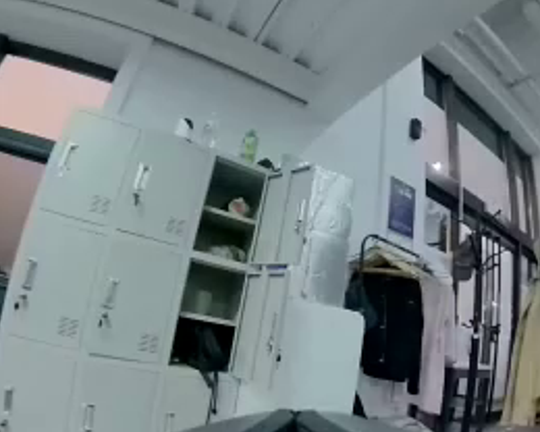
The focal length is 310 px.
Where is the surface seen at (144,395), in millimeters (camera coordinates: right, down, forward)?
(-457, 629, 961)

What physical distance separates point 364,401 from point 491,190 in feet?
11.640

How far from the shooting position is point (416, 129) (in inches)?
101.69

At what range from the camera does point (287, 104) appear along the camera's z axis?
2.107m

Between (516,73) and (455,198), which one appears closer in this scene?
(455,198)

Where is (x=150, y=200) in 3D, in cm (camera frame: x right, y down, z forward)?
(-45.0, -6.5, 115.4)

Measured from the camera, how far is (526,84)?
148.77 inches

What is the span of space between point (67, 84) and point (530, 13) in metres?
5.026

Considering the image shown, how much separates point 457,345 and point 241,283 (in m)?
1.745

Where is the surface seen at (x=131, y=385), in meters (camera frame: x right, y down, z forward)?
(-0.496, 0.585, 0.955)

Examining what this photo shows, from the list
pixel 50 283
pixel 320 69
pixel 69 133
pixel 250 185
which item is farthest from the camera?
pixel 320 69

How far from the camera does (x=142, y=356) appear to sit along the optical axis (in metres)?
0.998

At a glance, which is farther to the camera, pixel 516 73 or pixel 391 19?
pixel 516 73

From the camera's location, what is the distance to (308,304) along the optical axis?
3.894 feet

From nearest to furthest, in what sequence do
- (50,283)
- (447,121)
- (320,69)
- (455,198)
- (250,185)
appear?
(50,283) < (250,185) < (320,69) < (455,198) < (447,121)

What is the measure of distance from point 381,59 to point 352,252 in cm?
119.4

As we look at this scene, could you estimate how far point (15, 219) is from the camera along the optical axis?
5.013 ft

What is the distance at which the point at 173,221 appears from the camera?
1172 millimetres

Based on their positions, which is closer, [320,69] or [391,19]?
[391,19]

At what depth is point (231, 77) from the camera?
1.972m

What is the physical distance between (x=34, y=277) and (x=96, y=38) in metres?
1.542

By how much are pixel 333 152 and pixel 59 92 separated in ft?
6.112

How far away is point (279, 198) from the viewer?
1.303 meters
